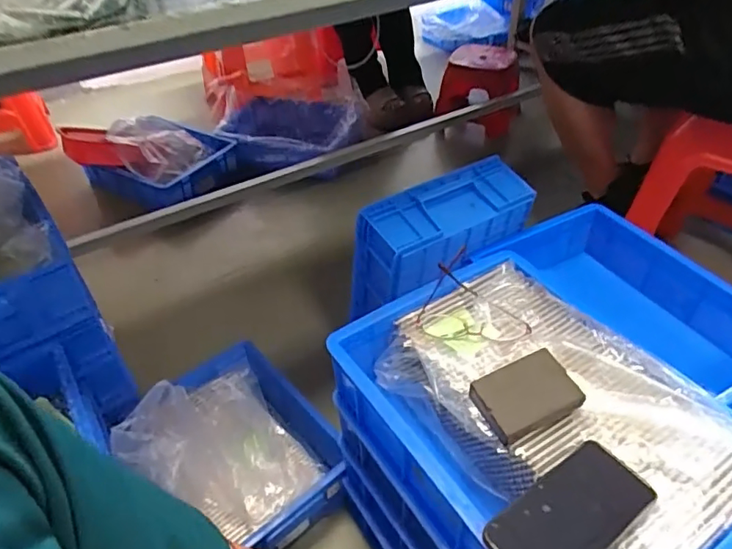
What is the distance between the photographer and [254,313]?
131.6 cm

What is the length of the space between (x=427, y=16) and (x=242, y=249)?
178.5 centimetres

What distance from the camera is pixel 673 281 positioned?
900mm

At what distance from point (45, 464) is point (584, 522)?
1.447 ft

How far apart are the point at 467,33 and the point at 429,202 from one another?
1974 mm

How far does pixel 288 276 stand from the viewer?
1315mm

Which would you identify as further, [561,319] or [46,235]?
[46,235]

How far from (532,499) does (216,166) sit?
1.297m

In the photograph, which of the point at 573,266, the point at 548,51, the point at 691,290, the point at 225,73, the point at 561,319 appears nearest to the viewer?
the point at 561,319

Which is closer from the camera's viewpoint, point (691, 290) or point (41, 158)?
point (691, 290)

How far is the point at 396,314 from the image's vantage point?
683 mm

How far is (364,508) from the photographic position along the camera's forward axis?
0.802 m

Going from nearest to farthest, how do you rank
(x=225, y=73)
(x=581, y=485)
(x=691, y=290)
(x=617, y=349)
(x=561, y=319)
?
(x=581, y=485) → (x=617, y=349) → (x=561, y=319) → (x=691, y=290) → (x=225, y=73)

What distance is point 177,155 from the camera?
1.479m

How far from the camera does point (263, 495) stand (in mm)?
799

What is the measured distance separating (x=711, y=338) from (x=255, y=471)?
762 millimetres

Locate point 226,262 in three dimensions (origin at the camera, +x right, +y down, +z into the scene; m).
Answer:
(-0.349, -0.030, 1.353)

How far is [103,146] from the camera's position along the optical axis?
1.388 metres

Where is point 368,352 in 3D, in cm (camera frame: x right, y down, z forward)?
(0.4, 9.9, 68.6)

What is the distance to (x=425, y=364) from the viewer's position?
2.073 ft

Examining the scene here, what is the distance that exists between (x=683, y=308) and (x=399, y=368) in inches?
22.09

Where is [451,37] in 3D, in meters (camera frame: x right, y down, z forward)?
(0.402, -1.121, 2.553)

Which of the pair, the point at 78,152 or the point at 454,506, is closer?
the point at 454,506
